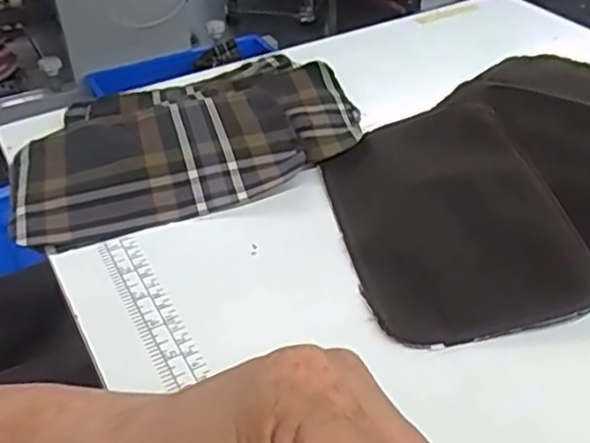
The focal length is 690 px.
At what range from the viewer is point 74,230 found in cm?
43.8

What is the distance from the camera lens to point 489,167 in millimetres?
437

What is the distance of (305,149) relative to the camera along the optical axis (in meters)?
0.494

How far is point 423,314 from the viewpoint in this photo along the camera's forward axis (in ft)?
1.204

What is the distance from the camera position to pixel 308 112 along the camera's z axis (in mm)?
526

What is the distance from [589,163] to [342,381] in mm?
324

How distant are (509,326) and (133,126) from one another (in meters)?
0.306

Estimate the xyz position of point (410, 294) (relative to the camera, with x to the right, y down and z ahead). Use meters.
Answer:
(0.064, 0.040, 0.376)

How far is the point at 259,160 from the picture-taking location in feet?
1.581

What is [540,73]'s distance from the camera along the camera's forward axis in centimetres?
52.3

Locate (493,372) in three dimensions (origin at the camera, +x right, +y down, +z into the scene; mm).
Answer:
(100, 76, 344)

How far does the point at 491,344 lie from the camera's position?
14.01 inches

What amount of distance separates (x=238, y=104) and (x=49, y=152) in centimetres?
14.6

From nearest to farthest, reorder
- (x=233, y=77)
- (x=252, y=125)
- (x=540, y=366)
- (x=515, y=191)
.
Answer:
(x=540, y=366) → (x=515, y=191) → (x=252, y=125) → (x=233, y=77)

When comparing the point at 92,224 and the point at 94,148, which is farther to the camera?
the point at 94,148

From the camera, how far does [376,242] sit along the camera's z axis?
407 millimetres

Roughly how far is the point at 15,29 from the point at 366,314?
7.859ft

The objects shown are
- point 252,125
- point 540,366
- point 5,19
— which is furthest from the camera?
point 5,19

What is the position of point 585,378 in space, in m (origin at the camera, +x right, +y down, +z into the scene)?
(0.145, 0.078, 0.337)

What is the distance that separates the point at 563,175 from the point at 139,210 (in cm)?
27.4

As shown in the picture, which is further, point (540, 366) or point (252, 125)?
point (252, 125)

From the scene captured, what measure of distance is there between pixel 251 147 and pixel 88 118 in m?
0.135
